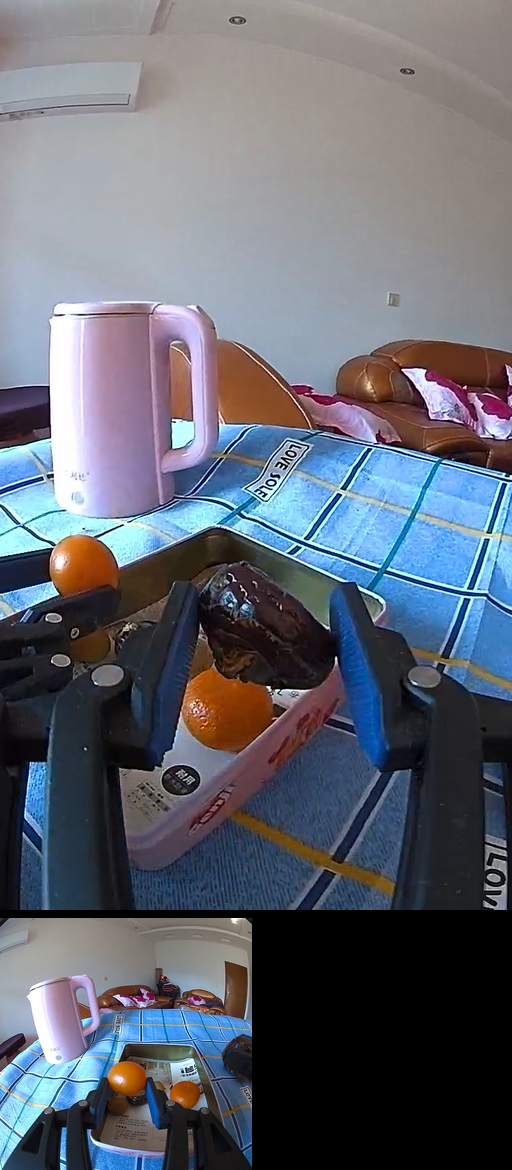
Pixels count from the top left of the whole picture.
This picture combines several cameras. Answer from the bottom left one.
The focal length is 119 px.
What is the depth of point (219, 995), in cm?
267.8
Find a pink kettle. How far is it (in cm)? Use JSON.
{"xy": [62, 1022], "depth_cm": 25.0}
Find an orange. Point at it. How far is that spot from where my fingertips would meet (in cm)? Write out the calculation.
Where the fingertips would meet: at (126, 1081), depth ~ 13.1 cm
Orange: at (127, 1078), depth ~ 10.5 cm
Ahead = object depth - fingertip depth = 10.5 - 13.1 = -2.6 cm
Right of the fingertips ~ 0.0 cm
Down from the fingertips ~ -0.9 cm
Straight-line distance = sqrt(ahead**2 + right**2 + down**2) = sqrt((-2.6)**2 + 0.0**2 + (-0.9)**2) = 2.8 cm
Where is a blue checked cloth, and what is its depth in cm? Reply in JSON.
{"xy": [149, 1026], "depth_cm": 37.5}
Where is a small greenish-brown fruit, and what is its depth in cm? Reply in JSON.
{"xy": [118, 1105], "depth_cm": 15.0}
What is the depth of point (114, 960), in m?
2.304
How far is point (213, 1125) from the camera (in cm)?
4.8
